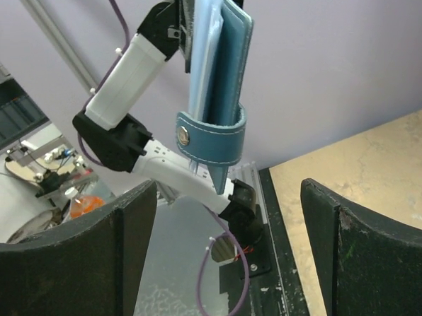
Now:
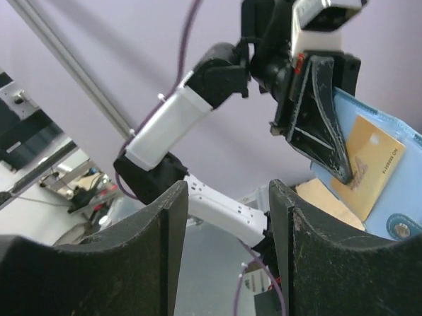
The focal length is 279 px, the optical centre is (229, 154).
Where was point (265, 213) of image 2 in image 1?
[233, 181]
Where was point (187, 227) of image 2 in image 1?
[158, 207]
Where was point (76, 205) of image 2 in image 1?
[45, 189]
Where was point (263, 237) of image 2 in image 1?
[229, 202]
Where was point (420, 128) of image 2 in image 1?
[390, 116]
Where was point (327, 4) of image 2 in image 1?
out of view
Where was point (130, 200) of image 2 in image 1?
[103, 184]
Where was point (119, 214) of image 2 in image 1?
[90, 197]
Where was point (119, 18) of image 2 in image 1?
out of view
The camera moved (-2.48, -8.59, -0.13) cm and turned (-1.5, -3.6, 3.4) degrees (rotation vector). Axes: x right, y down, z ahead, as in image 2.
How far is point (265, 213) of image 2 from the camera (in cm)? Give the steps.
In image 1: (233, 181)
Lens distortion: small
With the camera's turn undone = (233, 181) rotated by (1.5, 3.6, -3.4) degrees = (252, 173)
Shift in y = 173 - 213 = -40 px
Pixels from centre = 173 - 154 = 19 px
Depth = (focal length × move down - pixels from centre × move ahead) / shift = (279 × (-8.59) - 19 × (-0.13)) / (-40) = (-2396.61 - (-2.47)) / (-40) = -2394.14 / (-40) = 59.9 cm
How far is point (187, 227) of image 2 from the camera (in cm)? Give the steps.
In image 1: (158, 207)
Lens distortion: small
With the camera's turn undone = (158, 207) rotated by (1.5, 3.6, -3.4) degrees = (180, 202)
Shift in y = 202 - 227 = -25 px
Pixels from centre = 202 - 154 = 48 px
Depth = (focal length × move down - pixels from centre × move ahead) / shift = (279 × (-8.59) - 48 × (-0.13)) / (-25) = (-2396.61 - (-6.24)) / (-25) = -2390.37 / (-25) = 95.6 cm
